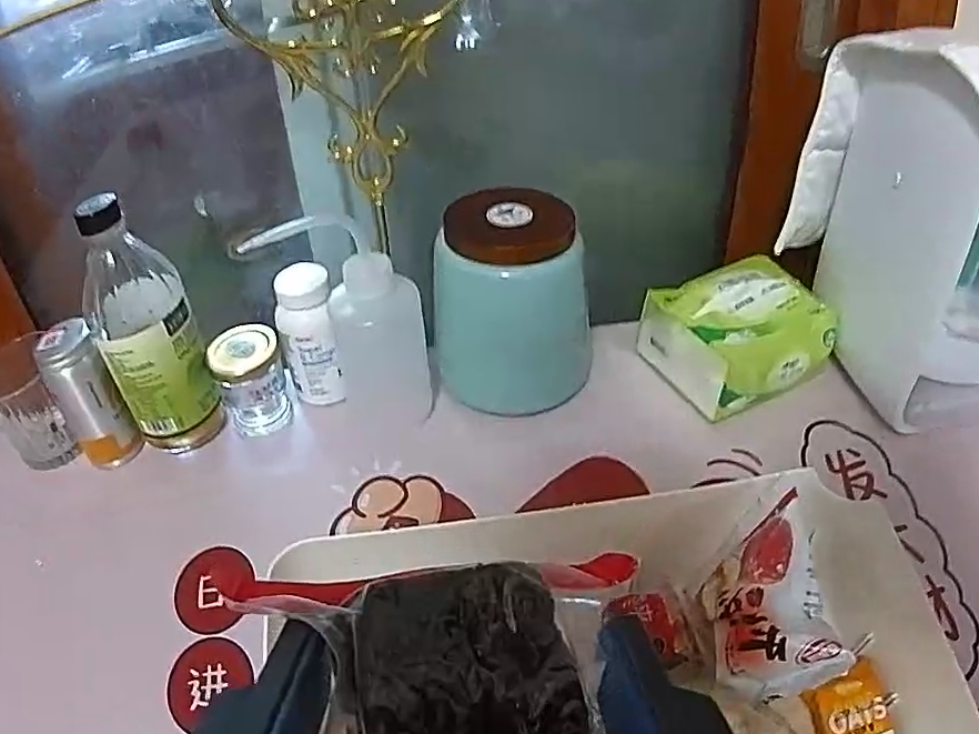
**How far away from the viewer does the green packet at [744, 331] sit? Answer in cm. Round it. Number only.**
45

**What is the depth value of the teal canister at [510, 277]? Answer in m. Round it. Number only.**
0.41

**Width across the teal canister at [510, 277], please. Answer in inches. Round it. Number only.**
4

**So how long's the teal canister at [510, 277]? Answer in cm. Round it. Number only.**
16

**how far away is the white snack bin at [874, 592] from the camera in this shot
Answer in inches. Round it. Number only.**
12

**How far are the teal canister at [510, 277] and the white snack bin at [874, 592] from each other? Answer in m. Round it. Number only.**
0.28

